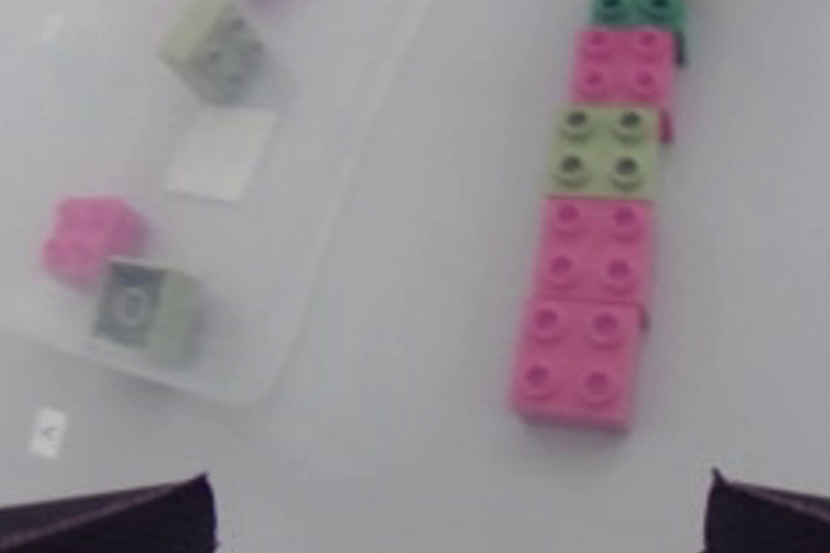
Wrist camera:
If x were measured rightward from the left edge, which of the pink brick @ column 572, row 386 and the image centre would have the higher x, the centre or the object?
The object.
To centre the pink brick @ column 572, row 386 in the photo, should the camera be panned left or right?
Right.
